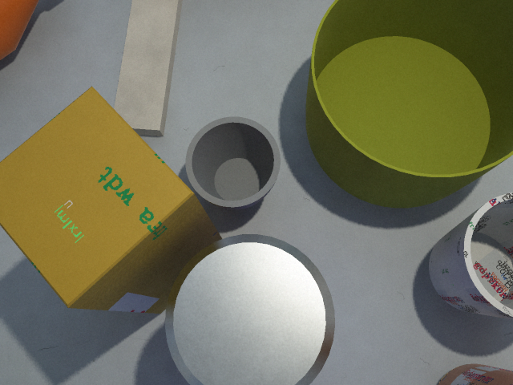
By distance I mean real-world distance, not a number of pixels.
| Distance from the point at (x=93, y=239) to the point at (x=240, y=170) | 0.162 m |
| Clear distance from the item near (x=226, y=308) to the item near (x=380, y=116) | 0.065 m |
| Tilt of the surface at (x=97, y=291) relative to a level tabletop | 90 deg |
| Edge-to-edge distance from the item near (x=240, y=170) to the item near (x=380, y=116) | 0.025 m |
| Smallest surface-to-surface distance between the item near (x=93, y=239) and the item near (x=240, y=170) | 0.008 m |
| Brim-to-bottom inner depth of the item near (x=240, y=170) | 0.041 m |
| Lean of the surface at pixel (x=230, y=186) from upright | 90 deg |
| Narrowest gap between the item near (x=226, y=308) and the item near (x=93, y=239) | 0.011 m |
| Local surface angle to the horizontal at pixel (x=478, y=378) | 90 deg |
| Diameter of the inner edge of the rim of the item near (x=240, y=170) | 0.048 m |
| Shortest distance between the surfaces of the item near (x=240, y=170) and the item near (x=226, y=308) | 0.029 m |
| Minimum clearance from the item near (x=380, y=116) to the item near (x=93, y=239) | 0.080 m |
